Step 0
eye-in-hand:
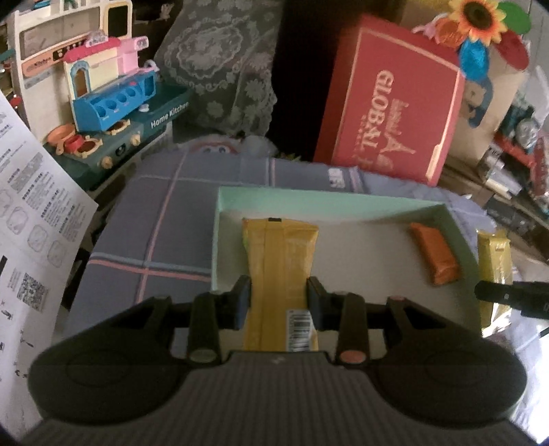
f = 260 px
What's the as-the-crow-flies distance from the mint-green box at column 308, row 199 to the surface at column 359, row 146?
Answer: Approx. 0.294 m.
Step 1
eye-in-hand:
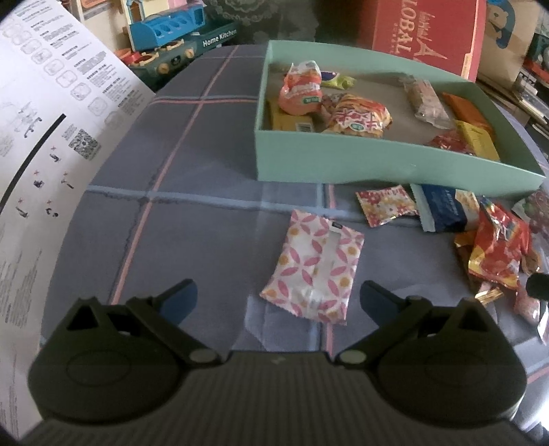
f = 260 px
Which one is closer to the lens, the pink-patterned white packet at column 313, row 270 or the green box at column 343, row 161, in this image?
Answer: The pink-patterned white packet.
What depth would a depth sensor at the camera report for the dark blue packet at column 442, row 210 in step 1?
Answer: Approx. 0.206 m.
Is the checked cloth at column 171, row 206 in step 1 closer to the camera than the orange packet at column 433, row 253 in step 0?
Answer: Yes.
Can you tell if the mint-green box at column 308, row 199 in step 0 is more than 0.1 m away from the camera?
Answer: Yes.
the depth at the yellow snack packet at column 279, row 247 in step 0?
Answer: Approx. 0.162 m.
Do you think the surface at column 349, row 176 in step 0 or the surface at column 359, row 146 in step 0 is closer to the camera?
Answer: The surface at column 349, row 176 in step 0.
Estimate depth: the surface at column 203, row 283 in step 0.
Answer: Approx. 0.281 m.
